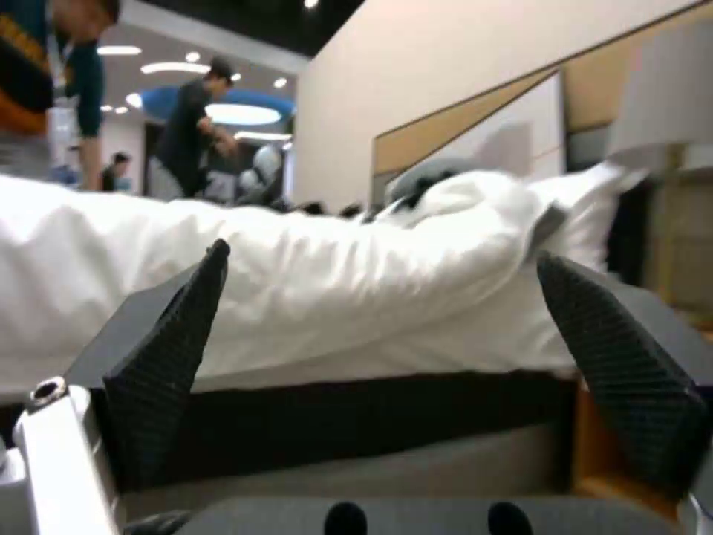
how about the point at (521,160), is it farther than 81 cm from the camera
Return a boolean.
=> True
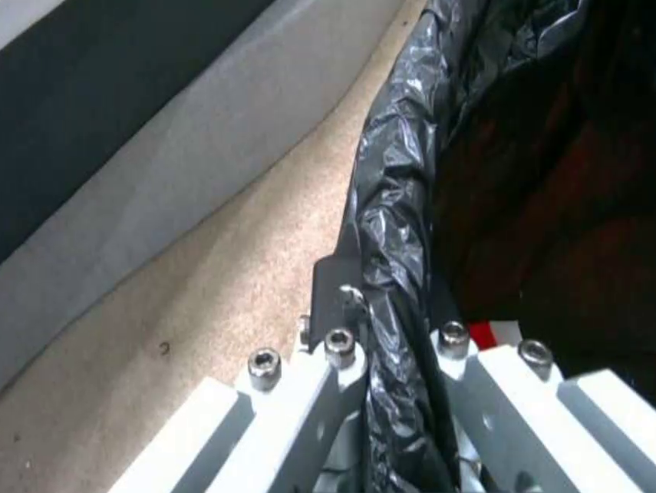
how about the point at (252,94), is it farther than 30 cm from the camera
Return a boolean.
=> True
